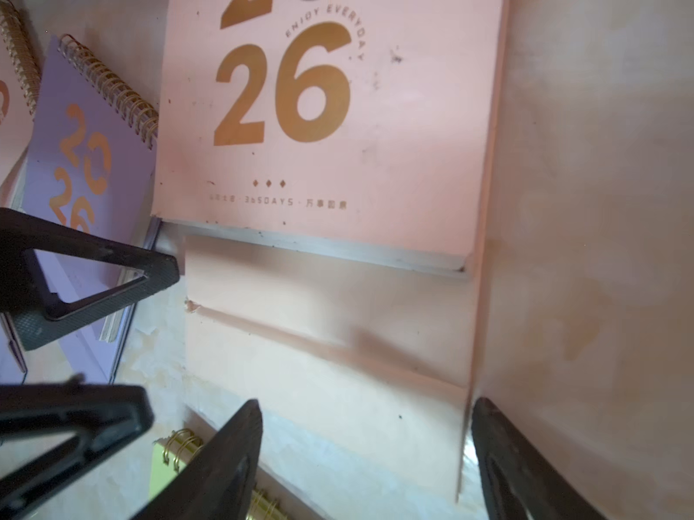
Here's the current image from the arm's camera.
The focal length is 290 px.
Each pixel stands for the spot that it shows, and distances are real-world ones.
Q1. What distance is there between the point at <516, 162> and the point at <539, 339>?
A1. 52 mm

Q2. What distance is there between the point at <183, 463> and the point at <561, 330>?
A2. 188 mm

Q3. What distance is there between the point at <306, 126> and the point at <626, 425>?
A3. 130 mm

